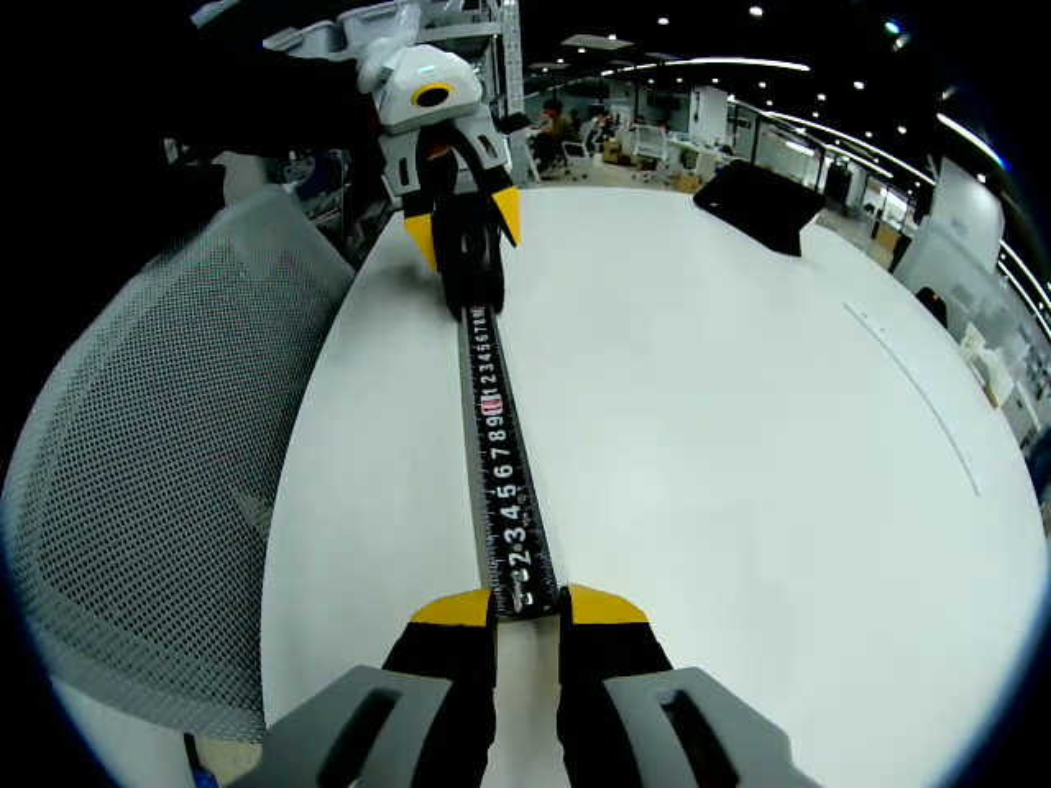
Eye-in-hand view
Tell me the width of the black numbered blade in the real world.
2.5 cm
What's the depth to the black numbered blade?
11.9 cm
